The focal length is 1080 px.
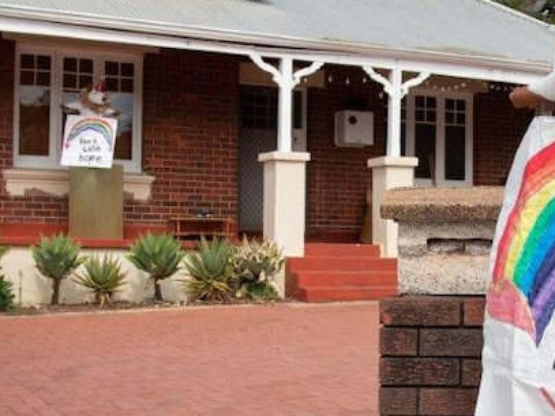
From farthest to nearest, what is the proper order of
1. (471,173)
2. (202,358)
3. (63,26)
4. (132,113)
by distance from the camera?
1. (471,173)
2. (132,113)
3. (63,26)
4. (202,358)

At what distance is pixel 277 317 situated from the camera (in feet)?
38.3

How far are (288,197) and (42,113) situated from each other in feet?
11.5

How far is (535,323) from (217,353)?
6610 mm

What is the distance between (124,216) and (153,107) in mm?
1571

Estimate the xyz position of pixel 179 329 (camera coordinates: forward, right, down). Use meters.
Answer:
(10.72, -0.96, 1.19)

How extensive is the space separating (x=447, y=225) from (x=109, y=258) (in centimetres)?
978

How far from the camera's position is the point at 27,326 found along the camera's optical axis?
11.0 m

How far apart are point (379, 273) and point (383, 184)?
54.9 inches

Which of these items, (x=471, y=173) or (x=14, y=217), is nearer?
(x=14, y=217)

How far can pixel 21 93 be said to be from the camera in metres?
14.5

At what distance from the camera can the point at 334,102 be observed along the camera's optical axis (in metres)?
16.6

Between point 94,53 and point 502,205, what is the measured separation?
12087 mm

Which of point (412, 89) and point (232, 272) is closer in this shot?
point (232, 272)

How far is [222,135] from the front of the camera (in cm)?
1554

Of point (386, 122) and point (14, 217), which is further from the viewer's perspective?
point (386, 122)

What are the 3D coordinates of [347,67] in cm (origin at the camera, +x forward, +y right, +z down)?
(1655, 107, -216)

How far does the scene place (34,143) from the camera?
47.8ft

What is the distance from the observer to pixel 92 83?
1471 cm

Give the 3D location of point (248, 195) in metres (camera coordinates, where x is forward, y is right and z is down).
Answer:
(16.44, -0.43, -0.19)

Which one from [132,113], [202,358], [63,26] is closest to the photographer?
[202,358]

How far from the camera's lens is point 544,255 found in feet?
9.21

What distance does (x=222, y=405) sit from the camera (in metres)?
7.00
